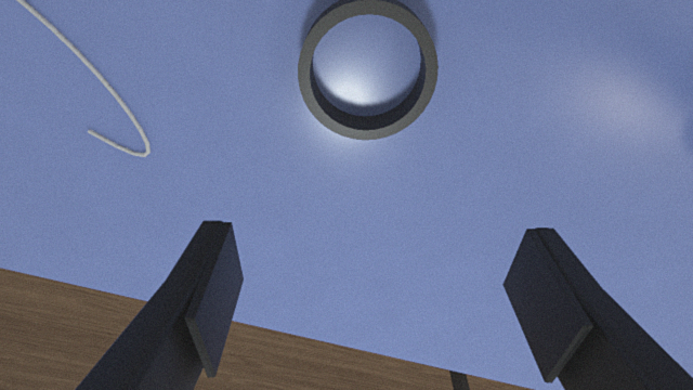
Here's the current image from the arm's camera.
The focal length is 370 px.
more distant: the point at (311,118) or the point at (378,351)	point at (378,351)
sensor-to-point at (72,205) distance (mm)	341
the point at (604,235) distance from viewpoint (mm)	352
